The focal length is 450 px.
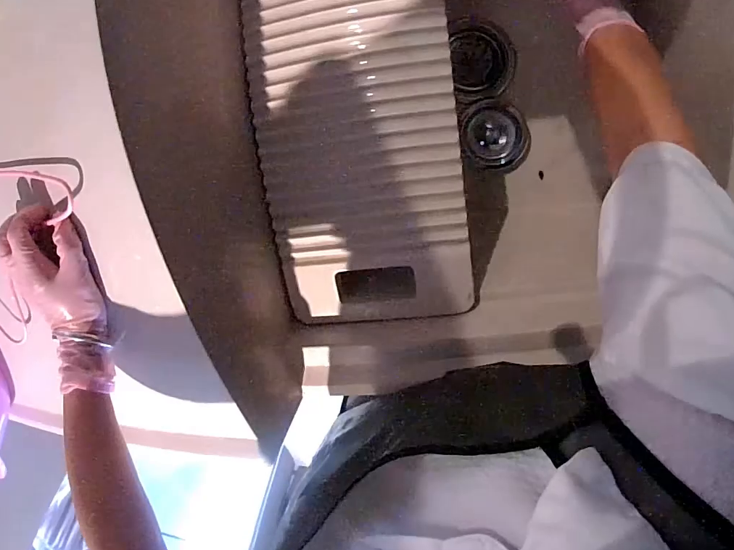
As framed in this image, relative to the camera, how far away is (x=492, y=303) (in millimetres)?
454

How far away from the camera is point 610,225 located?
21.7cm

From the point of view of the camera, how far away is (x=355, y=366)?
45.5 cm

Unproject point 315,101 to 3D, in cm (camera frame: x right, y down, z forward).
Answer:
(-5.3, -16.0, 39.2)

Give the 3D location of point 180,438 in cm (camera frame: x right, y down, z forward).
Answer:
(-19.3, 16.0, 39.6)

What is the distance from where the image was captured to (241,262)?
0.386 meters

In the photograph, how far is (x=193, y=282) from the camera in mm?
326

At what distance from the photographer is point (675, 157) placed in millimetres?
202

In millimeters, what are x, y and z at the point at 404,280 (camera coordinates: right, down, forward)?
(37, 6, 436)

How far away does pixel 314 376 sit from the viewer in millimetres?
468

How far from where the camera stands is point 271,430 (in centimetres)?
41.8

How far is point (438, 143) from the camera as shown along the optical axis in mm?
382
